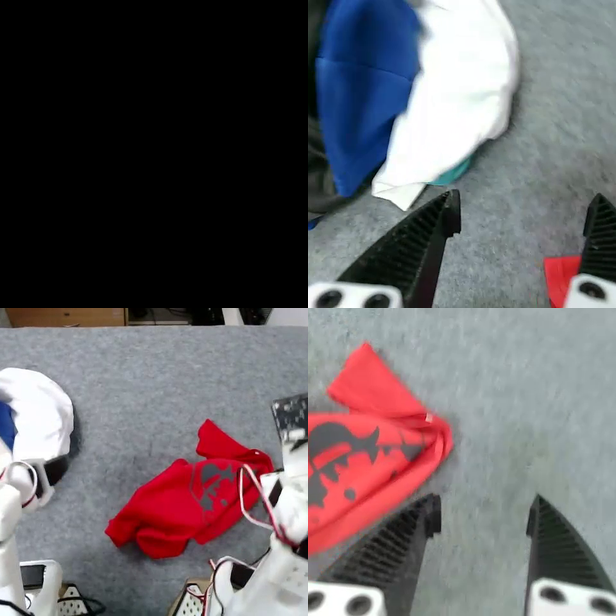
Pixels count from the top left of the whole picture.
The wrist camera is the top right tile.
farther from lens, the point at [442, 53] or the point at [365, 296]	The point at [442, 53]
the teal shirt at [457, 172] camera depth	27.9 cm
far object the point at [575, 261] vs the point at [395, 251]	The point at [575, 261]
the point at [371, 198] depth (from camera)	28.8 cm
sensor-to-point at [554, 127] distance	30.5 cm
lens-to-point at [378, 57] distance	22.1 cm
